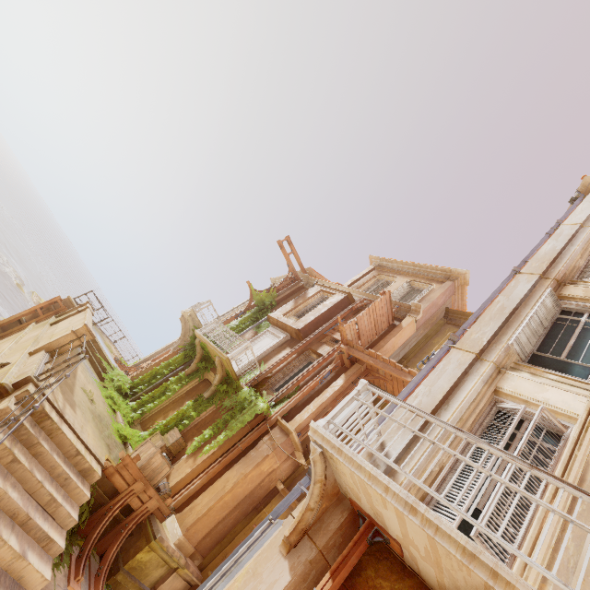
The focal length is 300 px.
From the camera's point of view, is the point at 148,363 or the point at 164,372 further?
the point at 148,363

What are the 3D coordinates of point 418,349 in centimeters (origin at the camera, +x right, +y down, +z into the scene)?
(613, 273, 1470)

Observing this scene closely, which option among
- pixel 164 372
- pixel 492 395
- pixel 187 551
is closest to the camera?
pixel 492 395

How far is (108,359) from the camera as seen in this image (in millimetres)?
14891

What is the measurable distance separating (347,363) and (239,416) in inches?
191

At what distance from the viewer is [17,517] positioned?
5.07 meters

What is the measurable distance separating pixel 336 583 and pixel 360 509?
0.83m

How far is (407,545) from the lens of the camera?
3428 millimetres

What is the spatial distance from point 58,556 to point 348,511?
6.23m

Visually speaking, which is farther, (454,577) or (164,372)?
(164,372)

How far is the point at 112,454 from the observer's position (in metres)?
8.57

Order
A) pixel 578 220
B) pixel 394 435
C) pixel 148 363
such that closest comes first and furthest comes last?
1. pixel 394 435
2. pixel 578 220
3. pixel 148 363

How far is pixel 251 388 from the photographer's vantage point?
12234 millimetres

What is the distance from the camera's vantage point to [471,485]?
444 centimetres

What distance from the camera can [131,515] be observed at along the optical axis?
25.0 ft

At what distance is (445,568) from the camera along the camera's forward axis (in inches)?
116

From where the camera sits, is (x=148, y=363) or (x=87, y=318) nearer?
(x=87, y=318)

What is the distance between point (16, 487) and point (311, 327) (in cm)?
1182

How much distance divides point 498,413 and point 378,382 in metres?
6.73

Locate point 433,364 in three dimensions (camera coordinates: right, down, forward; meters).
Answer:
(3.16, 1.59, 6.73)

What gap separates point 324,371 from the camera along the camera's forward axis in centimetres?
1234

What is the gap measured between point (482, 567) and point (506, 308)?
6357 mm

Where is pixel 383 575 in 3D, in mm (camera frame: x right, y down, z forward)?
(1149, 3626, 3811)
